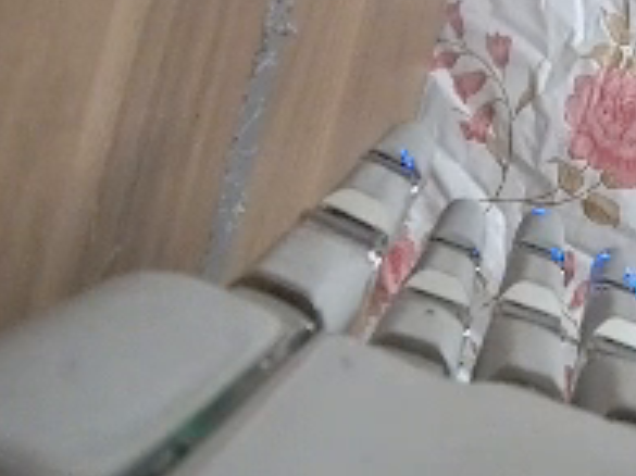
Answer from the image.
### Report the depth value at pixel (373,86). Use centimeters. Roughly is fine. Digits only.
40

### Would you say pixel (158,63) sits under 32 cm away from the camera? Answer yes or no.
yes

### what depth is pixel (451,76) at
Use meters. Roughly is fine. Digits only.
0.51

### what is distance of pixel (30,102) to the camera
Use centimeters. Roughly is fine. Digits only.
18

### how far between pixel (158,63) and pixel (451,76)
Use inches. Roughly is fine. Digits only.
13

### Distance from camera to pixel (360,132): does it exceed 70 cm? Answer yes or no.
no

